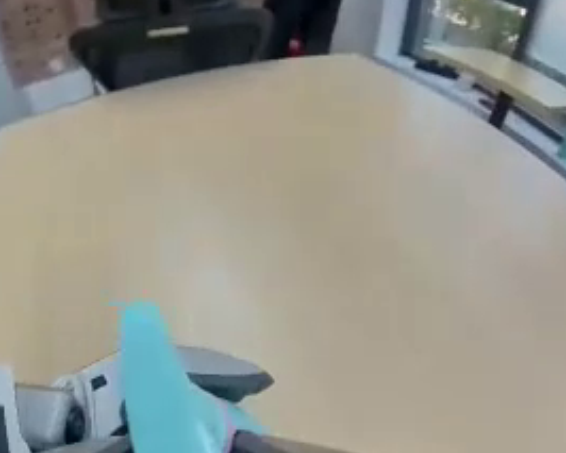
lens-to-spot at pixel <271, 215> distance - 393 millimetres
distance from the spot at pixel <426, 292> to the spot at pixel <401, 60> - 2410 millimetres
estimated depth of the spot at pixel <386, 107> - 653 millimetres
the spot at pixel <405, 207> distance from lens - 429 millimetres
the spot at pixel <426, 292> z-depth - 334 millimetres
camera-to-spot at pixel <401, 60> distance - 2276 millimetres
true distance the spot at pixel <271, 215> to the spot at pixel <235, 192> - 62 millimetres
